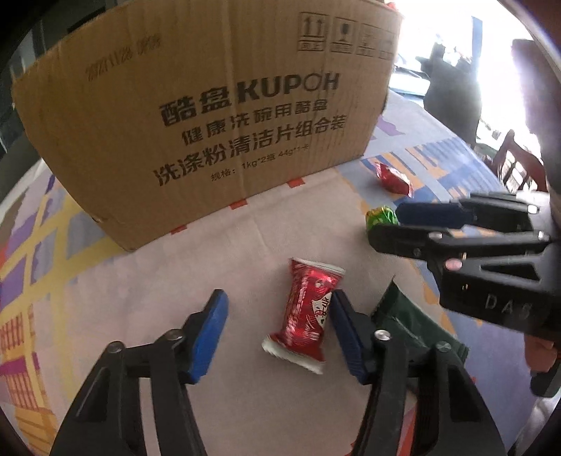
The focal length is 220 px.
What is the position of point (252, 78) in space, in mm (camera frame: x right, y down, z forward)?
(-12, -78, 83)

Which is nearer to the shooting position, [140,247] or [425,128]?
[140,247]

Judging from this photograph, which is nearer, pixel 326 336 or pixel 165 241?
pixel 326 336

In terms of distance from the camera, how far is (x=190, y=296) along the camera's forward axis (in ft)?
0.41

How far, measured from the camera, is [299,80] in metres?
0.09

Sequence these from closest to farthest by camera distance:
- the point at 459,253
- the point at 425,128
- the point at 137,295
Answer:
the point at 459,253
the point at 137,295
the point at 425,128

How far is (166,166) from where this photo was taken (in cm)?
10.1

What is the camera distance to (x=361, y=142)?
0.560 ft

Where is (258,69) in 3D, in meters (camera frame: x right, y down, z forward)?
(-0.009, -0.081, 0.080)

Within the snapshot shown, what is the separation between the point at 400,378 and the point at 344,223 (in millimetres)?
120

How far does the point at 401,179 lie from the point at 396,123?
0.16m

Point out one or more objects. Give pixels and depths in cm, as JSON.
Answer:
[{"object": "red snack packet", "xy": [307, 310], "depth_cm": 10.6}, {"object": "dark green packet", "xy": [410, 323], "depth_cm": 10.6}, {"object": "bench", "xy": [210, 266], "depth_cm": 13.7}]

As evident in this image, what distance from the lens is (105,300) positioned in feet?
0.39

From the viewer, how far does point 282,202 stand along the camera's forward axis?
6.44 inches

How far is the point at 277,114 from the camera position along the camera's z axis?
0.11 metres

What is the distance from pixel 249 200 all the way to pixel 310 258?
2.59 inches

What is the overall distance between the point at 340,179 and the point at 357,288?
0.10m

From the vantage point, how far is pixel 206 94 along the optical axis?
0.08m
